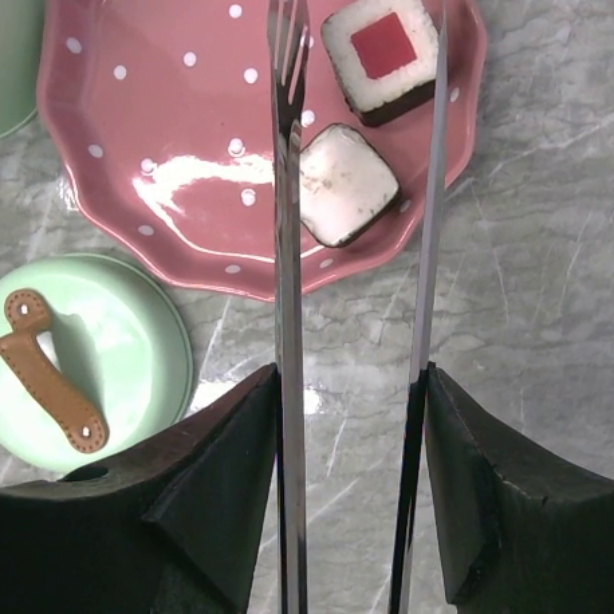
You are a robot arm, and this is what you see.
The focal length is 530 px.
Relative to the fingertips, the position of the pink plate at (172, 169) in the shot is higher.
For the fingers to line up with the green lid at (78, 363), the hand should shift 13 cm to the left.
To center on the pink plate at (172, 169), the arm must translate left.
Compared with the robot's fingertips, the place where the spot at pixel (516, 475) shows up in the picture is lower.
